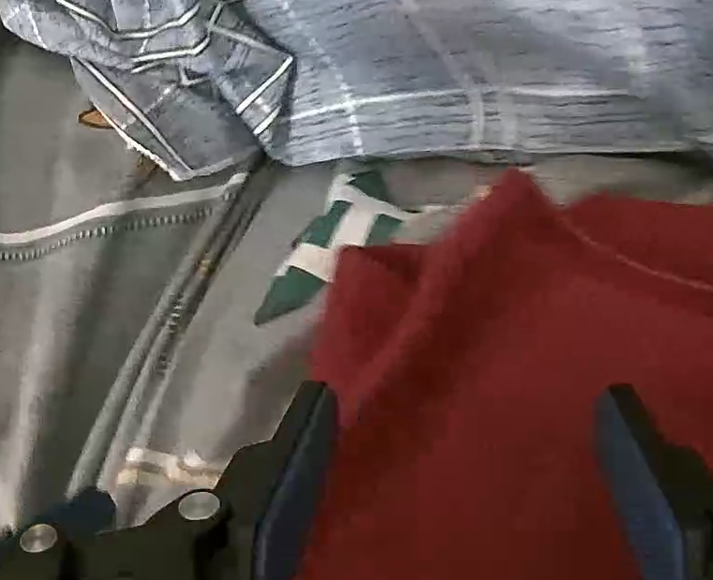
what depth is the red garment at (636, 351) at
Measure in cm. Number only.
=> 13.8
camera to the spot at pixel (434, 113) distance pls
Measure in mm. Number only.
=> 238
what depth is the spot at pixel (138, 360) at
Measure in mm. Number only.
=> 270
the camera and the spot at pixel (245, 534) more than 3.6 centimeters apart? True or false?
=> true
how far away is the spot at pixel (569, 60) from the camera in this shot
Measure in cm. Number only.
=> 17.1
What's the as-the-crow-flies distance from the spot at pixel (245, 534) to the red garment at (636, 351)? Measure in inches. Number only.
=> 4.3
